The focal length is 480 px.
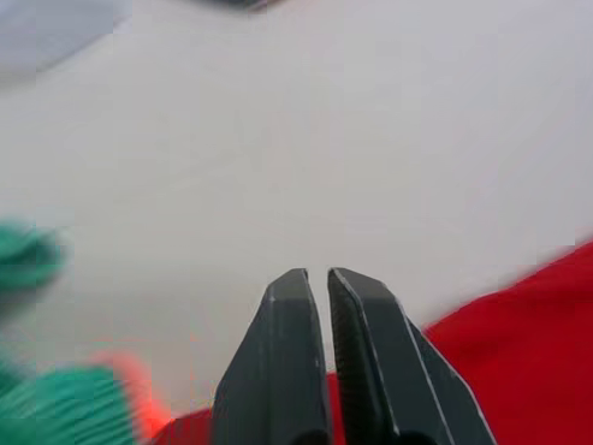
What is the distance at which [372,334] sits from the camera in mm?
68

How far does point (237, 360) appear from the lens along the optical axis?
0.229 ft

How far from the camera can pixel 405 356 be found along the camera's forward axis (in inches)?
2.59

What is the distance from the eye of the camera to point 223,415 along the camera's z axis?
6.1cm
